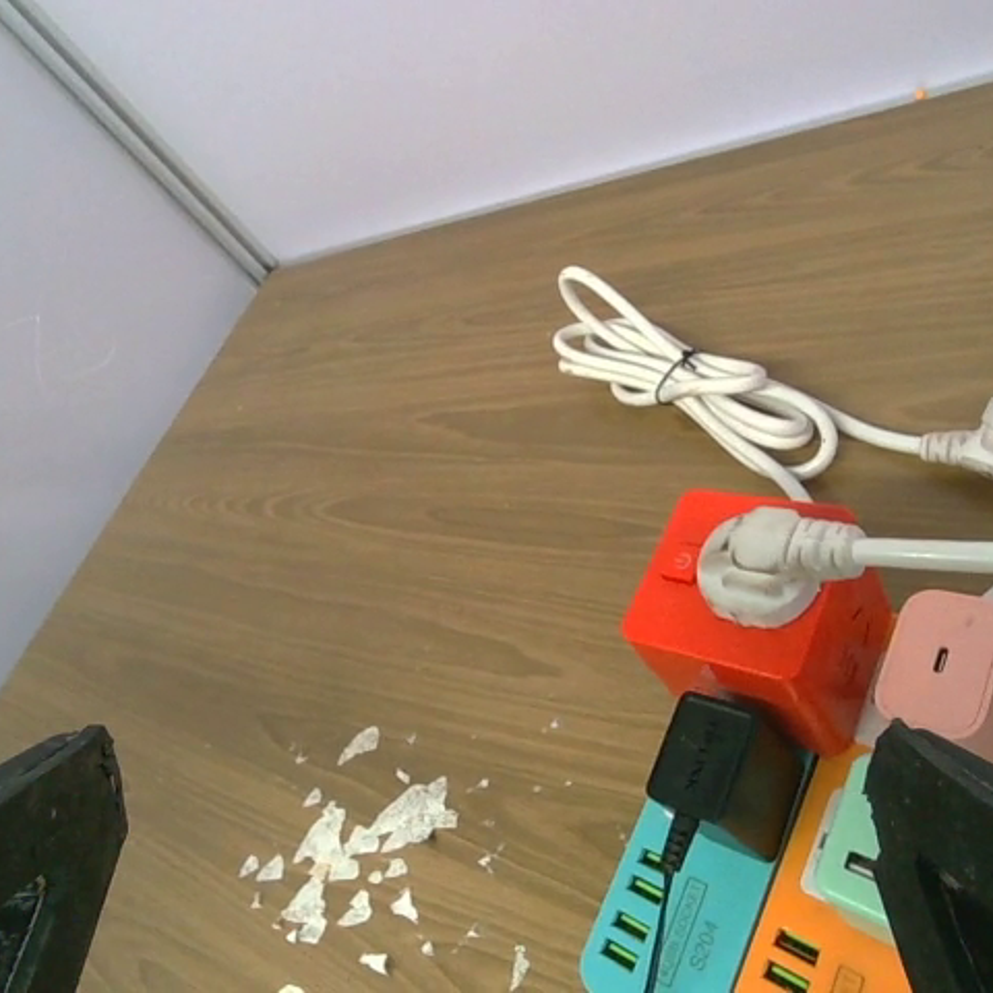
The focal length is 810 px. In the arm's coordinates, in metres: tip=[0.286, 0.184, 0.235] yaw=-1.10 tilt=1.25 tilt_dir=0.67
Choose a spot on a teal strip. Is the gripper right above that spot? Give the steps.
Teal strip: pixel (663, 934)
Spot straight below the gripper: below the image
Offset right in the image: about -0.047 m
Offset up in the image: about 0.026 m
Image right, in the arm's axes = (cos(yaw), sin(yaw)) = (cos(-1.10), sin(-1.10)) = (0.454, -0.891)
Image up, in the arm's axes = (-sin(yaw), cos(yaw)) = (0.891, 0.454)
Move = offset right * image right + offset up * image up = -0.047 * (0.454, -0.891) + 0.026 * (0.891, 0.454) = (0.002, 0.054) m
New position = tip + move = (0.286, 0.184) + (0.002, 0.054) = (0.288, 0.238) m
Length of the move = sqrt(0.002^2 + 0.054^2) = 0.054 m
Lined up (within 0.02 m)? 0.054 >= 0.02, so no
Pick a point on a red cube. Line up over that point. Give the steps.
Red cube: pixel (735, 632)
Spot straight below the gripper: below the image
Offset right in the image: about 0.004 m
Offset up in the image: about 0.090 m
Image right, in the arm's axes = (cos(yaw), sin(yaw)) = (cos(-1.10), sin(-1.10)) = (0.454, -0.891)
Image up, in the arm's axes = (-sin(yaw), cos(yaw)) = (0.891, 0.454)
Move = offset right * image right + offset up * image up = 0.004 * (0.454, -0.891) + 0.090 * (0.891, 0.454) = (0.082, 0.037) m
New position = tip + move = (0.286, 0.184) + (0.082, 0.037) = (0.368, 0.221) m
Length of the move = sqrt(0.082^2 + 0.037^2) = 0.090 m
Already lined up (within 0.02 m)? 0.090 >= 0.02, so no
